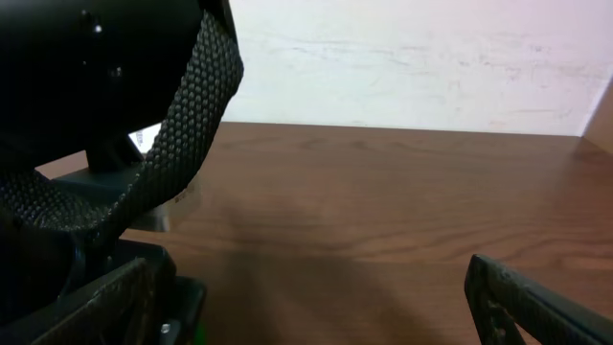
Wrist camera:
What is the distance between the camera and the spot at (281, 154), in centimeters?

50.4 centimetres

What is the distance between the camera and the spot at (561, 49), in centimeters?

53.0 centimetres

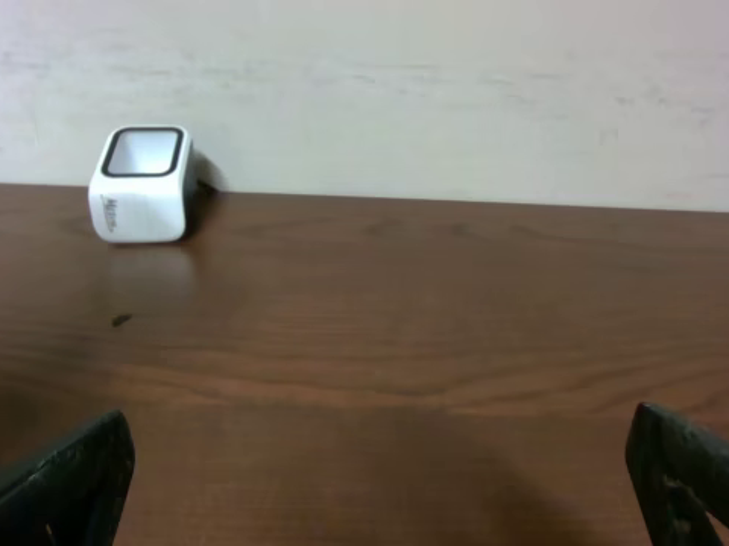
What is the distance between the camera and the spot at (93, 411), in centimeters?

31.1 centimetres

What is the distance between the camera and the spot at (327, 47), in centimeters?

52.3 centimetres

